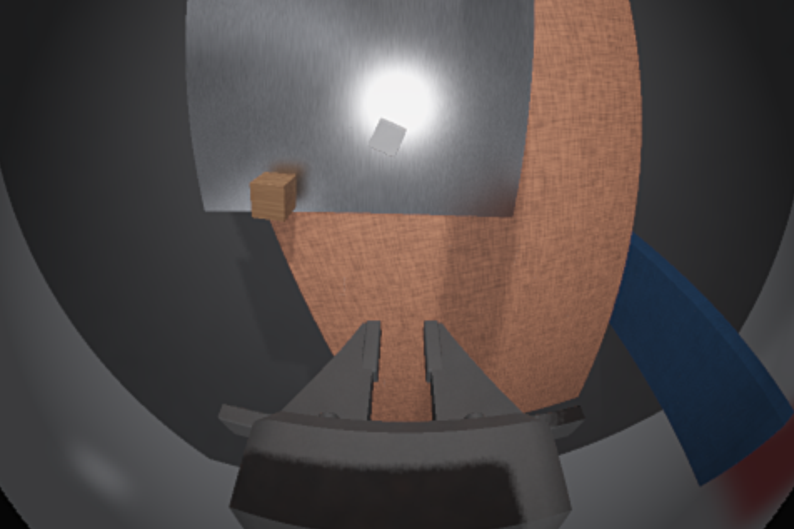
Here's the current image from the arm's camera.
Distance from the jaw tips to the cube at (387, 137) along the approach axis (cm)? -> The cube at (387, 137) is 23.3cm ahead.
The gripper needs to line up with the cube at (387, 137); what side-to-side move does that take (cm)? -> 1.6cm to the left or so.
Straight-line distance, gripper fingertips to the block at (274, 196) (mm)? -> The gap is 265mm.
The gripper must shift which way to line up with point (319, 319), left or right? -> Hmm, left.
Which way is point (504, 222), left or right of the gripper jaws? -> Confirmed: right.
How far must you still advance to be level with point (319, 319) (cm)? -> 25.4cm.
